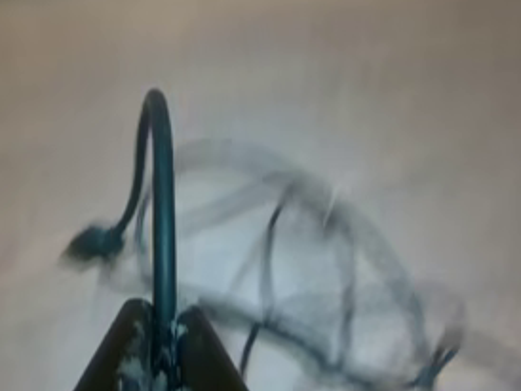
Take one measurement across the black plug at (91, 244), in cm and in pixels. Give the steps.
Physical size ≈ 4.2 cm
Endpoints: (69, 244), (122, 244)
Size in pixels = 122 - 69 = 53 px
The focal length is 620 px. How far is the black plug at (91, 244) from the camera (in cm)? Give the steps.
Depth = focal length * physical size / size in pixels = 620 * 4.2 / 53 = 49.1 cm
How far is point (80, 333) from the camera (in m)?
0.462
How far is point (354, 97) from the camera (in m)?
0.528
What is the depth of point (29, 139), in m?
0.527
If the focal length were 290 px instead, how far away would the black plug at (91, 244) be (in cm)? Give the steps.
Depth = focal length * physical size / size in pixels = 290 * 4.2 / 53 = 23.0 cm
